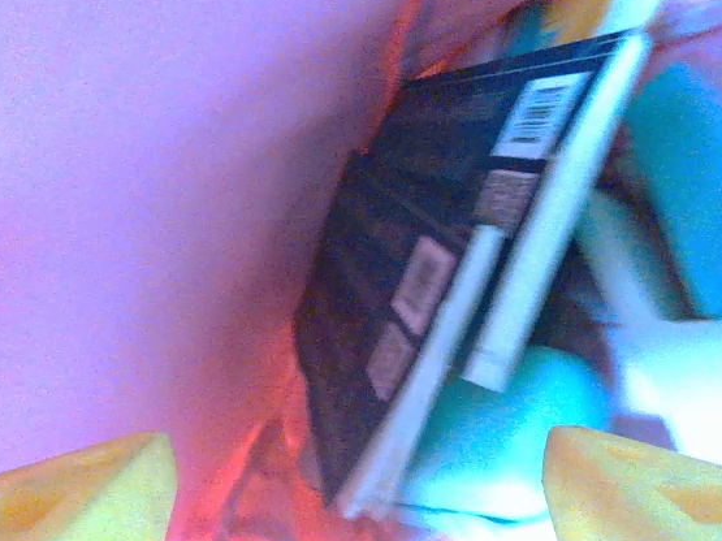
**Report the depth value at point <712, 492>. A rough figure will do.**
roughly 7 centimetres

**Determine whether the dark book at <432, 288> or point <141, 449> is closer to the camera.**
point <141, 449>

